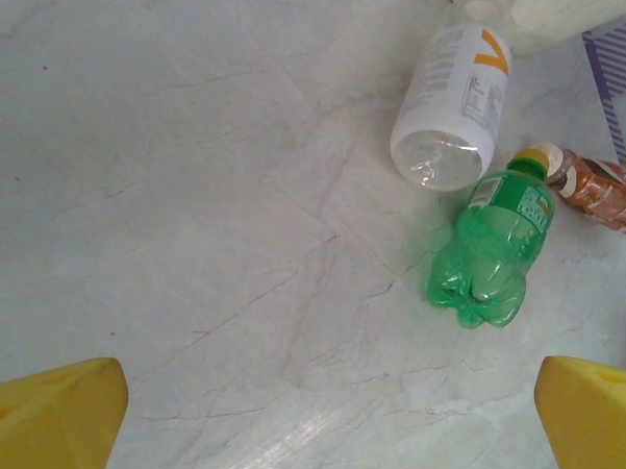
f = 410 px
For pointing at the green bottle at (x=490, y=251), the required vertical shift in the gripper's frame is down.
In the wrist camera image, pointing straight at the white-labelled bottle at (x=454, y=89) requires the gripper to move up.
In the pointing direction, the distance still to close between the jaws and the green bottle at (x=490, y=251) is 15.9 cm.
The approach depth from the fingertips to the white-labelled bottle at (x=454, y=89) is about 19.3 cm.
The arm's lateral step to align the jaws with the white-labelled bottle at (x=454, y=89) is 7.8 cm to the right.
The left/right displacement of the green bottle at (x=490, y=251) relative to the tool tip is 10.4 cm to the right.
